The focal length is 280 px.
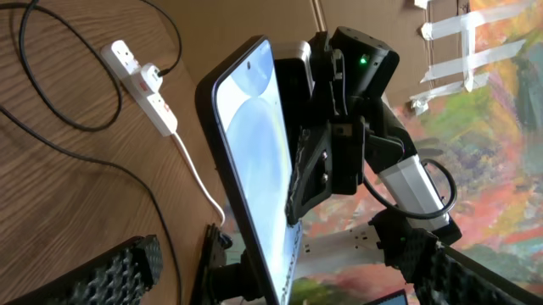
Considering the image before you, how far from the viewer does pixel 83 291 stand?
0.202 feet

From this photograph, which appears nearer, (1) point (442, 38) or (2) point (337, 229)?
(1) point (442, 38)

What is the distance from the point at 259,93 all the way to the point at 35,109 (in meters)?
0.352

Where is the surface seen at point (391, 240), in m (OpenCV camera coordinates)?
(0.200, 0.146, 0.459)

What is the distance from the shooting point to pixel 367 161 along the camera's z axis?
334mm

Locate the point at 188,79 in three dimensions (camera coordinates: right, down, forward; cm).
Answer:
(-26.1, -23.2, 86.2)

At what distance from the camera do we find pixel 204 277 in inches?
21.50

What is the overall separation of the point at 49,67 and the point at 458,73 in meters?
1.098

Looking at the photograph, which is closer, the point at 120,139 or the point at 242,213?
the point at 242,213

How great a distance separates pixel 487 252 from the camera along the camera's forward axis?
57.67 inches

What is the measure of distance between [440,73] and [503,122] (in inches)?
14.57

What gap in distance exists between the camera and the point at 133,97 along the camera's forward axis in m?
0.539

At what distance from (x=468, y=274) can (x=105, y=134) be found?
1.609 feet

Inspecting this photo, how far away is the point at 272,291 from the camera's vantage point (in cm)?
14.3

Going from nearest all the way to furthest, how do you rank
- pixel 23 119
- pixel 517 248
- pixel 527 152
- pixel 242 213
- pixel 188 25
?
1. pixel 242 213
2. pixel 23 119
3. pixel 188 25
4. pixel 527 152
5. pixel 517 248

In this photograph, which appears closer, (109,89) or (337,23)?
(109,89)

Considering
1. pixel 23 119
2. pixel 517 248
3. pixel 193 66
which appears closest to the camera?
pixel 23 119

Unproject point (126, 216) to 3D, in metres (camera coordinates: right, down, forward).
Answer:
(-0.226, 0.099, 0.427)

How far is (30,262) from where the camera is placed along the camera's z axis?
27.8cm

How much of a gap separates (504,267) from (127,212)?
1.956 m

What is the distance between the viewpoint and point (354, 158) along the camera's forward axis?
0.777 ft

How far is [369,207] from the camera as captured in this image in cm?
126.2

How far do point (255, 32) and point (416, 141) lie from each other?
0.732 m
